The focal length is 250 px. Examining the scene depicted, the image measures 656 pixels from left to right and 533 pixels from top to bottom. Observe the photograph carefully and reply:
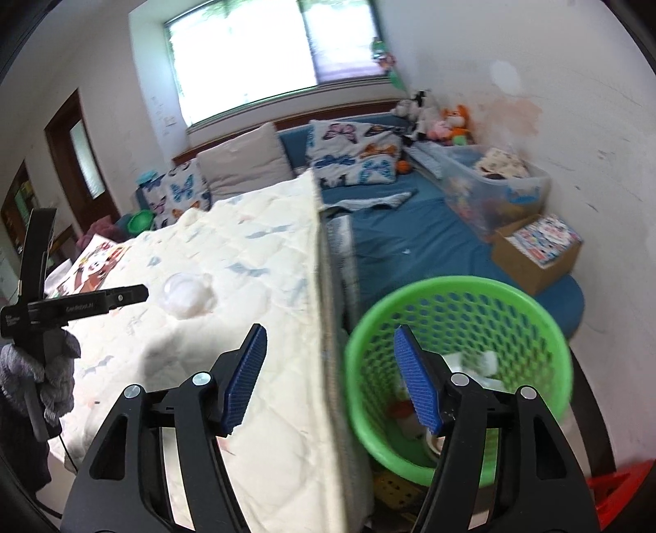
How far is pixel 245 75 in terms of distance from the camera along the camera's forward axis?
181.6 cm

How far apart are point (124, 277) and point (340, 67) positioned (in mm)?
2385

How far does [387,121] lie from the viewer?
1.445 meters

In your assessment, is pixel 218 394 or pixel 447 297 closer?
pixel 218 394

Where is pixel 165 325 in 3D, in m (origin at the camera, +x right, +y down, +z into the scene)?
(-0.242, 0.089, 0.307)

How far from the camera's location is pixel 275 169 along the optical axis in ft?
4.915

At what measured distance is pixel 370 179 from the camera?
1346 millimetres

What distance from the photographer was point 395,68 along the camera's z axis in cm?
140.1

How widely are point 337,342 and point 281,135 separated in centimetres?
156.4

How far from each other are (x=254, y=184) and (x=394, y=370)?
1.452m

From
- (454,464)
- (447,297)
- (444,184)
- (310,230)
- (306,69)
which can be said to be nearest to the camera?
(454,464)

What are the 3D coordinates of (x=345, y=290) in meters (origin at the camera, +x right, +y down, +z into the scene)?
(0.046, 0.076, 0.760)

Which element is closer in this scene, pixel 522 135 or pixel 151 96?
pixel 522 135

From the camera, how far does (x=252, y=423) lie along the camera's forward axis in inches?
7.32

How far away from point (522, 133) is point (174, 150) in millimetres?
2476

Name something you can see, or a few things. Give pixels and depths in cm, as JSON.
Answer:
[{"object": "green basket", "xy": [459, 287], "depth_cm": 31.7}]

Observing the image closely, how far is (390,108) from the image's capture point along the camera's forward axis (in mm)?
1644

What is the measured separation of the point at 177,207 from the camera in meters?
1.518
